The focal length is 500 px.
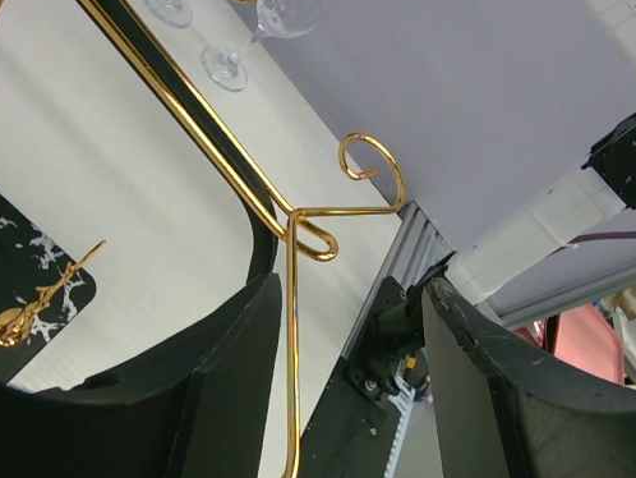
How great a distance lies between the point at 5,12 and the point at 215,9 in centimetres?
30.8

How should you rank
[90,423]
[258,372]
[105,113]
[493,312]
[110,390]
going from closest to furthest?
[90,423] → [110,390] → [258,372] → [105,113] → [493,312]

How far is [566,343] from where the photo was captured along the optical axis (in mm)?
975

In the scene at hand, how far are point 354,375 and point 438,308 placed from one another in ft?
1.613

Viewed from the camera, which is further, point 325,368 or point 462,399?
point 325,368

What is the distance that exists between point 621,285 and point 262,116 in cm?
63.8

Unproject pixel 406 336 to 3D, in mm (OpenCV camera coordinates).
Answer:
(109, 119, 610)

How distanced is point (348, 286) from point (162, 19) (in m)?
0.416

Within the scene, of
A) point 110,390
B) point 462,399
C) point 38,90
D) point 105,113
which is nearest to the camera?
point 110,390

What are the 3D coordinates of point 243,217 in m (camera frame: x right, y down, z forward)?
(-0.086, -0.025, 0.586)

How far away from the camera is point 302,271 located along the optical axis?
619mm

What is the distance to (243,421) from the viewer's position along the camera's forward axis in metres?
0.106

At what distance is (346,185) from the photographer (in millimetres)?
774

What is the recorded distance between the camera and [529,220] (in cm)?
48.7

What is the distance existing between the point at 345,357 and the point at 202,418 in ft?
1.775

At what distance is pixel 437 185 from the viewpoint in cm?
85.8

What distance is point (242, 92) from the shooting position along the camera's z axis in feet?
2.244

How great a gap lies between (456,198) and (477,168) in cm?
7.0

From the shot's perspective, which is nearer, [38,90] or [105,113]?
[38,90]

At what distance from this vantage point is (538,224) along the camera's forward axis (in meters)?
0.482

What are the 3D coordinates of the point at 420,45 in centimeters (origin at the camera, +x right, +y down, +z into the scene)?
(15.7, -29.4, 74.2)

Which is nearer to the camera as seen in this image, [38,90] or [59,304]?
[59,304]

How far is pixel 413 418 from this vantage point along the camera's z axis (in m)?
0.641
